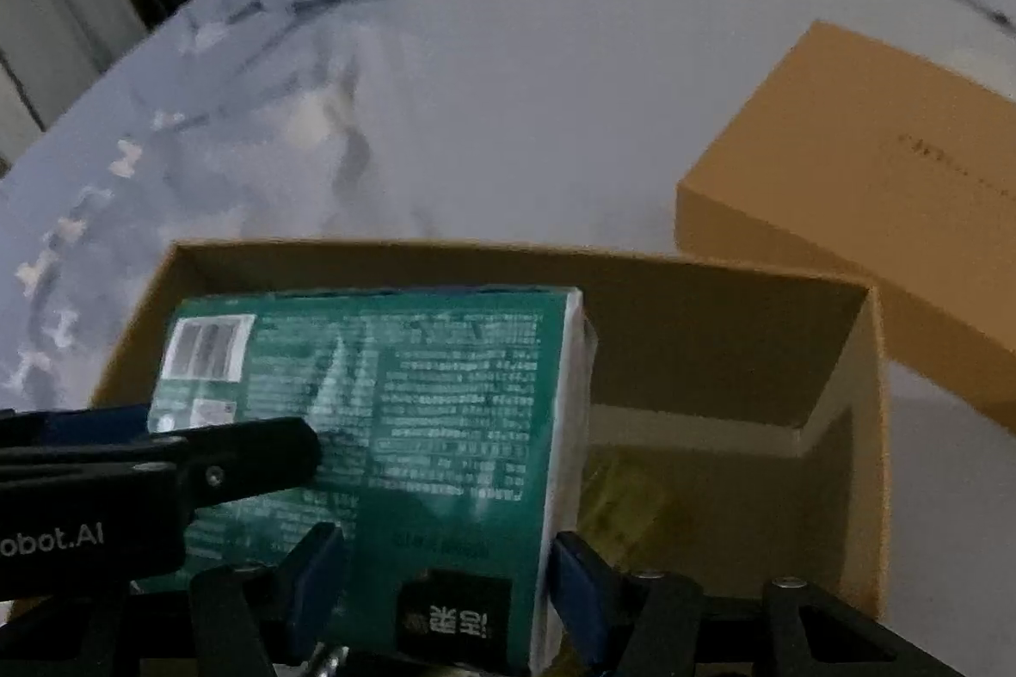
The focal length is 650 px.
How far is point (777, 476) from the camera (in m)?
0.245
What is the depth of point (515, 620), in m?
0.120
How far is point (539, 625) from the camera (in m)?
0.120
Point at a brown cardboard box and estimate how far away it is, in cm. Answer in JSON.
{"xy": [883, 205], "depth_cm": 25.7}
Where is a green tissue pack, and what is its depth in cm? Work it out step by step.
Position in the image: (444, 403)
Edge pixels: (352, 645), (377, 292)
Apparent size = sqrt((377 - 352)^2 + (645 - 292)^2) = 354 px
Physical size: about 8.1 cm
Depth = focal length * physical size / apparent size = 650 * 8.1 / 354 = 14.9 cm
